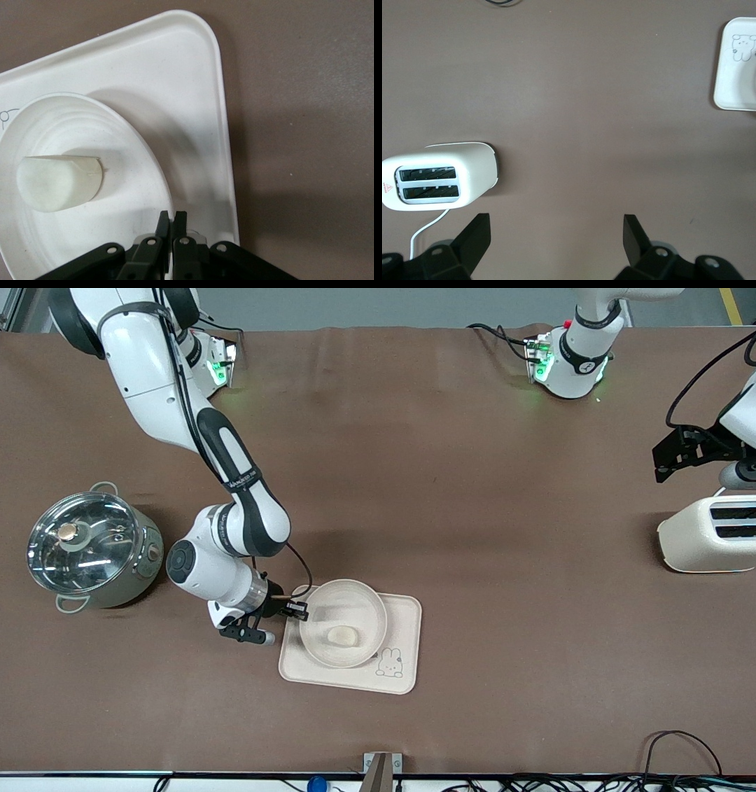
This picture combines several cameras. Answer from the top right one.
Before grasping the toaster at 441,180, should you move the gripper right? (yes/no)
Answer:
No
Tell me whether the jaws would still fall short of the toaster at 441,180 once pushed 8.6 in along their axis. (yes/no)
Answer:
Yes
